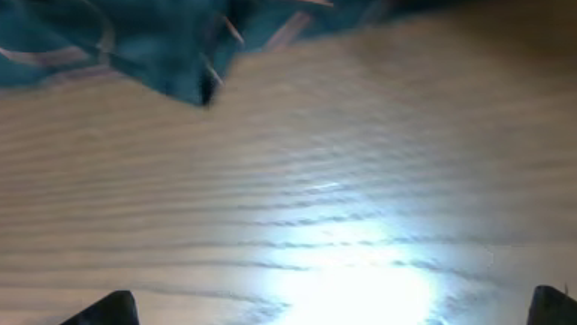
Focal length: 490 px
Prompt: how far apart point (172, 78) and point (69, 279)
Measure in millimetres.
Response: 112 millimetres

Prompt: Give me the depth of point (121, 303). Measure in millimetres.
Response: 92 millimetres

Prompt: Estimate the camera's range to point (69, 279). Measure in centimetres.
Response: 24.0 centimetres

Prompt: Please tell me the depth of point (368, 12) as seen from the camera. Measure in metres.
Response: 0.174 metres

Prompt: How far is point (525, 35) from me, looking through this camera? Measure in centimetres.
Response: 16.0 centimetres

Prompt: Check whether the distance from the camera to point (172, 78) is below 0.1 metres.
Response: no

